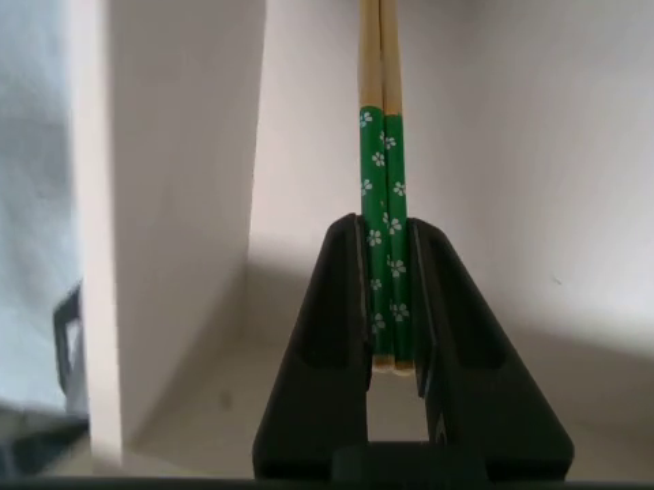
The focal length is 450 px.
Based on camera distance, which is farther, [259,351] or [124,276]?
[259,351]

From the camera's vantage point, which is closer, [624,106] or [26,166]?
[624,106]

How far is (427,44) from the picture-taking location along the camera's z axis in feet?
0.83

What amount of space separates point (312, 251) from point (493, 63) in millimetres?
166

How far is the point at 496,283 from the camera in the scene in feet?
0.94

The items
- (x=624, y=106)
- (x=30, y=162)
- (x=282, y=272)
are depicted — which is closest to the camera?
(x=624, y=106)

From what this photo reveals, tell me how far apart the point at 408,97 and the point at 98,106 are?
0.550 ft

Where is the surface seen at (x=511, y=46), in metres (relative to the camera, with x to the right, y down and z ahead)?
(0.103, -0.111, 0.243)

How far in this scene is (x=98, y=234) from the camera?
19.5 cm

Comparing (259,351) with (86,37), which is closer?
(86,37)

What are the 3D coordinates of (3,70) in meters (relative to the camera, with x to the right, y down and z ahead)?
(-0.557, -0.303, 0.802)

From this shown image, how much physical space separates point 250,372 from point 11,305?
0.98m

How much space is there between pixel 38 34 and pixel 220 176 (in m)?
0.70

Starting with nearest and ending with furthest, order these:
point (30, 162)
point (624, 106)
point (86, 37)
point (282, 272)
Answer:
1. point (86, 37)
2. point (624, 106)
3. point (282, 272)
4. point (30, 162)

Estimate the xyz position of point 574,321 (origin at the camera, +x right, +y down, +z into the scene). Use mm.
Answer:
(160, 50, 280)

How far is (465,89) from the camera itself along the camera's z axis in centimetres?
25.7

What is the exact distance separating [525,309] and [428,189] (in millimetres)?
102

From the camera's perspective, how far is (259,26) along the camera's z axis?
0.27 m

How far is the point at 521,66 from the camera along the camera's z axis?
24.4 centimetres

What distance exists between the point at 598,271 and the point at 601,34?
13.6cm

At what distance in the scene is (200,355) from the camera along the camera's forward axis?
0.973 feet

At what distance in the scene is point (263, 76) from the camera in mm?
288

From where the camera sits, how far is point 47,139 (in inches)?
32.43
